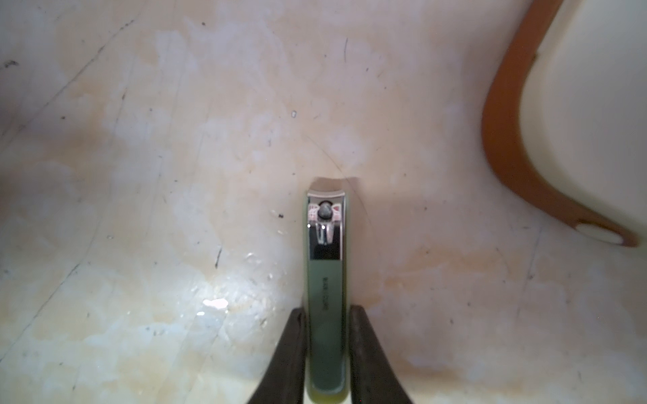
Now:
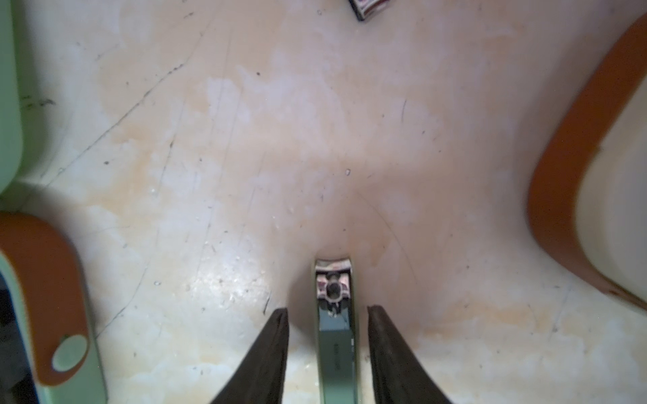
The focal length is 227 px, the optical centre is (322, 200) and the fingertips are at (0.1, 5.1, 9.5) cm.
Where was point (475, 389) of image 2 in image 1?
[448, 348]
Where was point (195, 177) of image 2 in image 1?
[145, 127]
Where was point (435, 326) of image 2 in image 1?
[396, 275]
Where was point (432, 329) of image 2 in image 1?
[394, 279]
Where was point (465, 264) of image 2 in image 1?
[422, 205]
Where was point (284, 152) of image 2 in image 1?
[230, 97]
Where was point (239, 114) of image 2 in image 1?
[187, 63]
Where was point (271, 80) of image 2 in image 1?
[216, 29]
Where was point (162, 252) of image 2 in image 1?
[115, 204]
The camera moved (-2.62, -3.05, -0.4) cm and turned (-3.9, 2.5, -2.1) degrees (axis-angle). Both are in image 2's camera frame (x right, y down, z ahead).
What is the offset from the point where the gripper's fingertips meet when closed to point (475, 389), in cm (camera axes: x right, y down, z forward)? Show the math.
Match in image 1: (448, 348)
Lens distortion: small
With the camera's turn undone = (448, 348) rotated by (3.9, -2.5, 2.1) degrees = (426, 328)
Disparity in y = 328 - 389 = -61 px
Pixels from centre = 328 - 200 = 128 px
Depth = (focal length * move down - pixels from centre * move ahead) / disparity = (227 * (-3.05) - 128 * (-0.4)) / (-61) = (-692.35 - (-51.2)) / (-61) = -641.15 / (-61) = 10.5 cm
Right of the camera ~ 7.1 cm
Down from the camera ~ 8.2 cm
From the fingertips = (right, down, depth) - fingertips = (7.1, 8.2, 10.5) - (0.1, 5.1, 9.5) = (7.0, 3.1, 1.0) cm
Would closing now pinch that exact spot? no
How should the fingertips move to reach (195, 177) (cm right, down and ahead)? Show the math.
Match in image 1: (145, 127)
Lens distortion: small
With the camera's turn undone = (145, 127) rotated by (3.9, -2.5, 2.1) degrees = (127, 99)
Disparity in y = 99 - 177 = -78 px
Pixels from centre = 99 - 200 = -101 px
Depth = (focal length * move down - pixels from centre * move ahead) / disparity = (227 * (-3.05) - (-101) * (-0.4)) / (-78) = (-692.35 - 40.4) / (-78) = -732.75 / (-78) = 9.4 cm
Right of the camera = (x - centre x) * depth / focal length = (195 - 322) * 9.4 / 227 = -5.3 cm
Down from the camera = (y - centre y) * depth / focal length = (177 - 200) * 9.4 / 227 = -1.0 cm
From the fingertips = (right, down, depth) - fingertips = (-5.3, -1.0, 9.4) - (0.1, 5.1, 9.5) = (-5.4, -6.1, -0.1) cm
Would closing now pinch that exact spot? no
